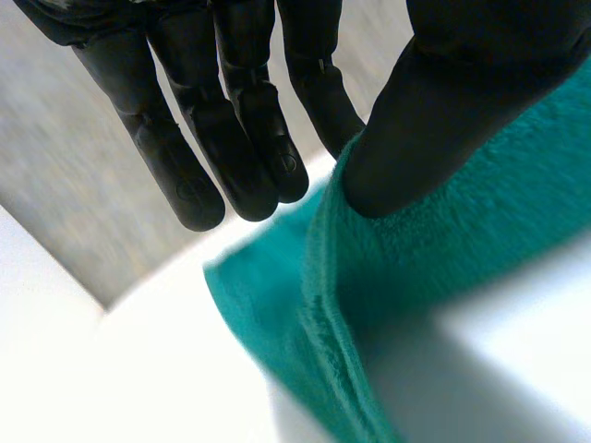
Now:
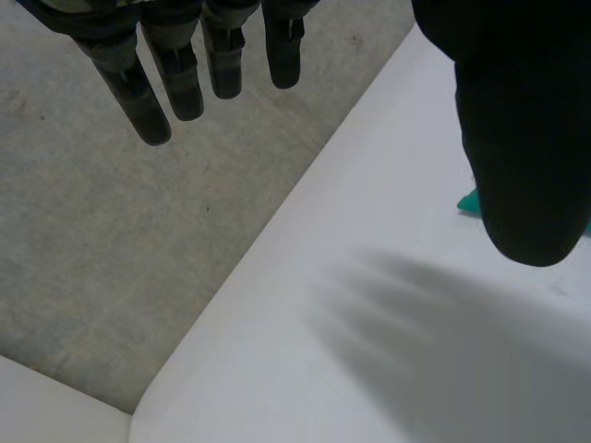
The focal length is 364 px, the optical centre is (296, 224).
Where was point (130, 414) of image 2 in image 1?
[104, 307]
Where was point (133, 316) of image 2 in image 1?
[137, 219]
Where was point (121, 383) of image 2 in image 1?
[106, 278]
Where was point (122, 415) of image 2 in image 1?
[98, 306]
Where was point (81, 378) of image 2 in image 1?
[72, 260]
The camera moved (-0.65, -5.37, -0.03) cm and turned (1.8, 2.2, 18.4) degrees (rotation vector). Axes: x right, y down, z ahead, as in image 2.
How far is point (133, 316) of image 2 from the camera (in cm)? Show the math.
Same point in image 1: (137, 219)
Lens distortion: small
Corrected for the turn = (137, 219) rotated by (-1.8, -2.2, -18.4) degrees = (128, 284)
Disparity in y = 284 - 316 = -32 px
Pixels from centre = 284 - 224 = 60 px
Depth = (focal length * move down - pixels from centre * move ahead) / disparity = (364 * (-5.37) - 60 * (-0.03)) / (-32) = (-1954.68 - (-1.8)) / (-32) = -1952.88 / (-32) = 61.0 cm
